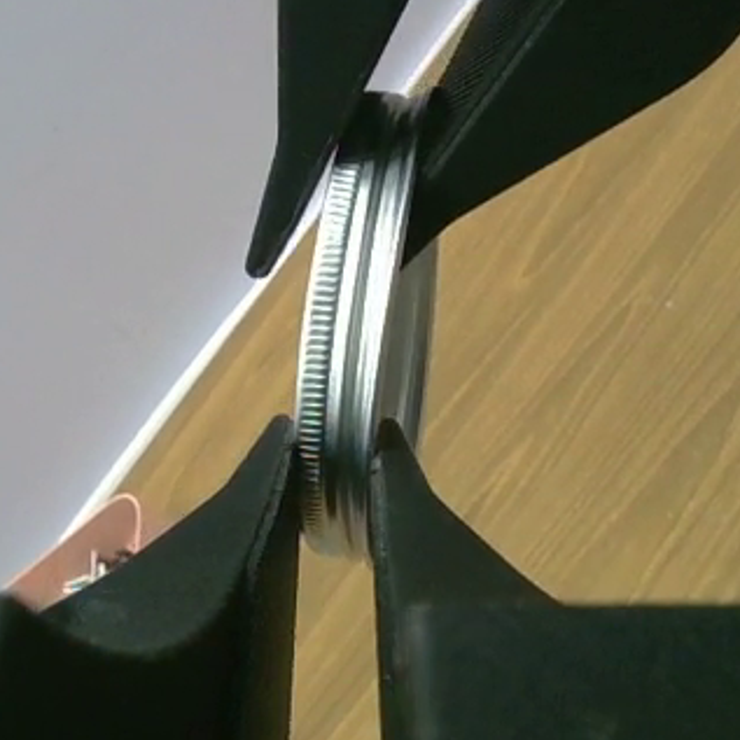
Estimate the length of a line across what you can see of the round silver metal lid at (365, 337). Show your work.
True size: about 6.4 cm
Edge pixels: (341, 555), (390, 126)
Size in the image = sqrt((390 - 341)^2 + (555 - 126)^2) = 432 px
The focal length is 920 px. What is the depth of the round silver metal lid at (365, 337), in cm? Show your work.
Depth = focal length * true size / size in the image = 920 * 6.4 / 432 = 13.6 cm
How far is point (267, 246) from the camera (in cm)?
14.7
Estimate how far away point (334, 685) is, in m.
0.42
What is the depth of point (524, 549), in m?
0.38
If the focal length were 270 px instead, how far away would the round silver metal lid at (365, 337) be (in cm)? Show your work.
Depth = focal length * true size / size in the image = 270 * 6.4 / 432 = 4.0 cm
